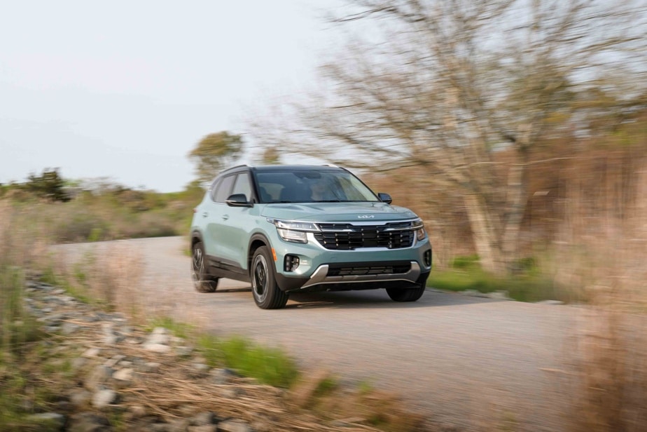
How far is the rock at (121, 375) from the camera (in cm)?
591.8
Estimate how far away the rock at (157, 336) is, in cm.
684.0
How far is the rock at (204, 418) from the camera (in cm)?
499.6
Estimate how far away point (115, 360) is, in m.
6.297
